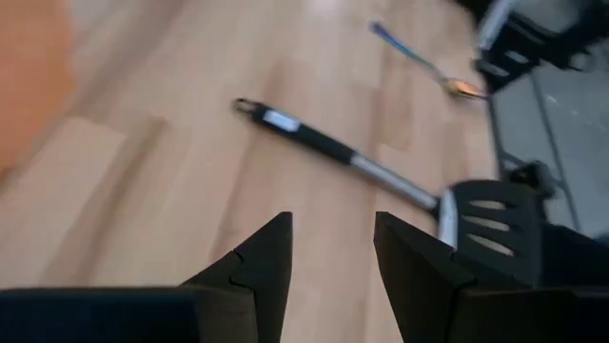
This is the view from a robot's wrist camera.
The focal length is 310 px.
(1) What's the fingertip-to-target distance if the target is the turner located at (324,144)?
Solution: 7.9 in
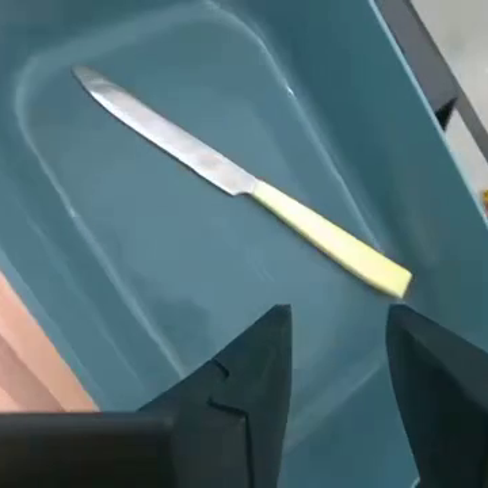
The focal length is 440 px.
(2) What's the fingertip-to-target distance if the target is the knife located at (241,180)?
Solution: 6.1 in
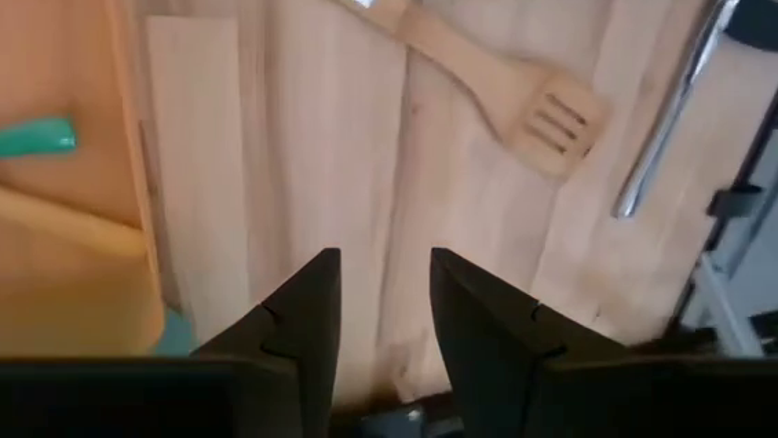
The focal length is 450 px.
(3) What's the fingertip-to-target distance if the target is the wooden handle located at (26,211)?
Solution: 7.8 in
